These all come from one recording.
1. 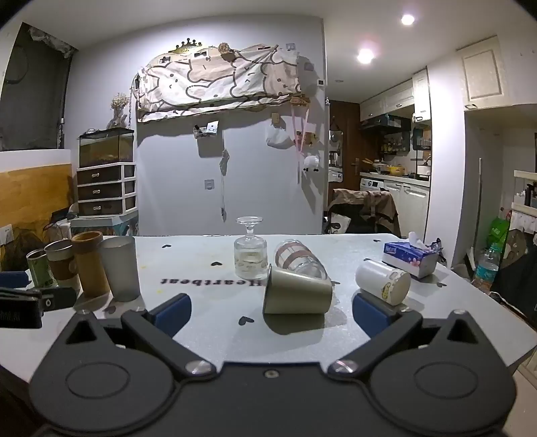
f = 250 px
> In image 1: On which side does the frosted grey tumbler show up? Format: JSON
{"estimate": "left"}
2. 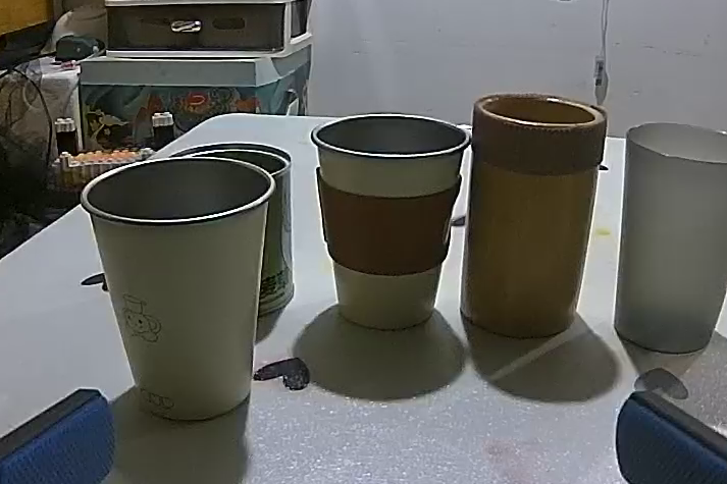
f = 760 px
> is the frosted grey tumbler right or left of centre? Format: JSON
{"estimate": "right"}
